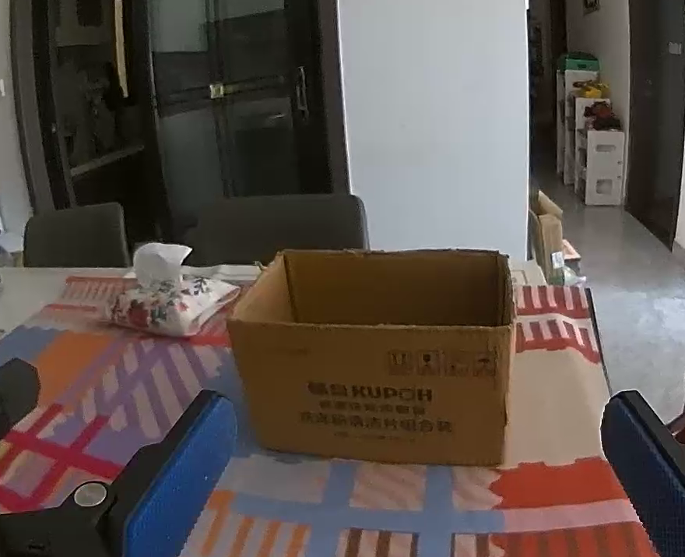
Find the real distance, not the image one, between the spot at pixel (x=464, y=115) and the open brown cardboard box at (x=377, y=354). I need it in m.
1.27 m

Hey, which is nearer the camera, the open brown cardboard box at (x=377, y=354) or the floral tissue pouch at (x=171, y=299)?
The open brown cardboard box

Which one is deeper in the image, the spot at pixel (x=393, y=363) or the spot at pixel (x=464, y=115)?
The spot at pixel (x=464, y=115)

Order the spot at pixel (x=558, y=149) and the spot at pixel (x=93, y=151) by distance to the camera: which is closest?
The spot at pixel (x=93, y=151)

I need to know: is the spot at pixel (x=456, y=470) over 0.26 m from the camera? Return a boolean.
True

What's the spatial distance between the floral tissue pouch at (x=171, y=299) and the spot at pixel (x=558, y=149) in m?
4.17 m

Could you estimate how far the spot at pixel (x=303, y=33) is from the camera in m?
1.50 m

